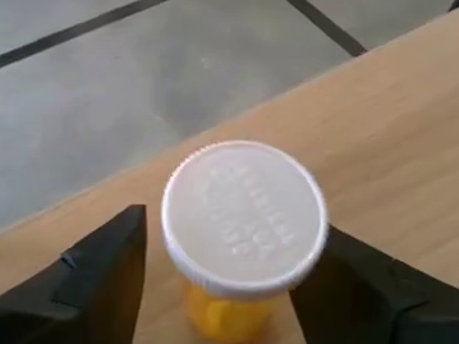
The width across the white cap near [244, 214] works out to 2.8 cm.
